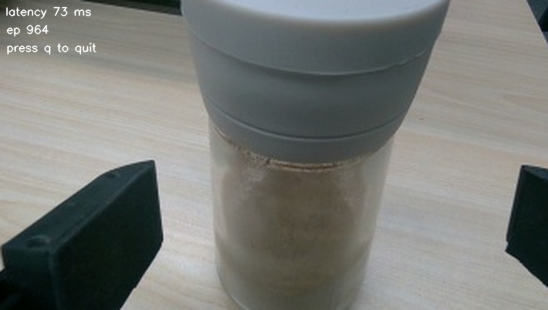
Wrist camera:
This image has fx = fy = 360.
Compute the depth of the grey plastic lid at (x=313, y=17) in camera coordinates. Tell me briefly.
Maybe 8.0 cm.
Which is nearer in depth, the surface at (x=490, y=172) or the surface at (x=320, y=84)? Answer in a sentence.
The surface at (x=320, y=84) sits closer.
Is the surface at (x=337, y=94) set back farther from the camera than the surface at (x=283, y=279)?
No
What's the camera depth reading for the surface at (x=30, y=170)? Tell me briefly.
About 26.7 cm.
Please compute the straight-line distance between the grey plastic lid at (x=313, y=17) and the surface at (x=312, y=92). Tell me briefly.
Estimated: 1.9 cm.
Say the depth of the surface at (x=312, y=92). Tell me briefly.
9.2 cm from the camera.
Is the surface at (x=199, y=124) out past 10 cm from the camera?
Yes
